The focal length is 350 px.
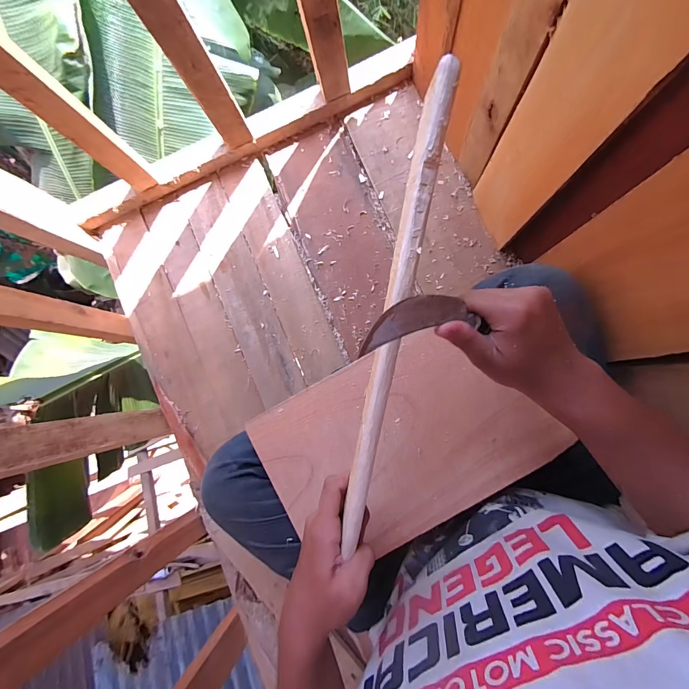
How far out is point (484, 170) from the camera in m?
0.570

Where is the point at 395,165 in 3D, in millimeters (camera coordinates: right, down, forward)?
(98, -342, 670)

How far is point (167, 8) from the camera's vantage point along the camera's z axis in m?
0.433

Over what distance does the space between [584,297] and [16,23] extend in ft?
5.528

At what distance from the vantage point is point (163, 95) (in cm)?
121.2

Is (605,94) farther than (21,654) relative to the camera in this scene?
No

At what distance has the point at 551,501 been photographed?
401 mm

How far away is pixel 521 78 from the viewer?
0.405 metres

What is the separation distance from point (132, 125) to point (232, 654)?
1553 mm

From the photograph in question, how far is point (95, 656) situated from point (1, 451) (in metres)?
1.830

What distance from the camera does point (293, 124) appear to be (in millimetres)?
681

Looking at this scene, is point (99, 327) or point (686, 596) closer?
point (686, 596)

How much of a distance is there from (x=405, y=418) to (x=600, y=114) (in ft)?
1.156

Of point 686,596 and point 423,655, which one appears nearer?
point 686,596

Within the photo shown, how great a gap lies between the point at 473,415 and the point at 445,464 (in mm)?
65

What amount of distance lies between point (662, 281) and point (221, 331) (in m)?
0.656

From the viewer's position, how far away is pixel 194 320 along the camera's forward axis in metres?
0.702

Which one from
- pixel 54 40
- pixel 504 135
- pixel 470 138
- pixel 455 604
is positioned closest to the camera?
pixel 455 604

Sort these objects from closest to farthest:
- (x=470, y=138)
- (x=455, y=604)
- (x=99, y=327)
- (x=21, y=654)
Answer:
1. (x=455, y=604)
2. (x=21, y=654)
3. (x=470, y=138)
4. (x=99, y=327)

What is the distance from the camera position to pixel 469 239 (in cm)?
63.9

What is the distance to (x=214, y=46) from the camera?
1119 millimetres

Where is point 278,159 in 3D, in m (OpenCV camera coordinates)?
(-0.132, -0.371, 0.701)

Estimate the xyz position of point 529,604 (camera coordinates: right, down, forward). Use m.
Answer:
(0.138, 0.194, 0.262)
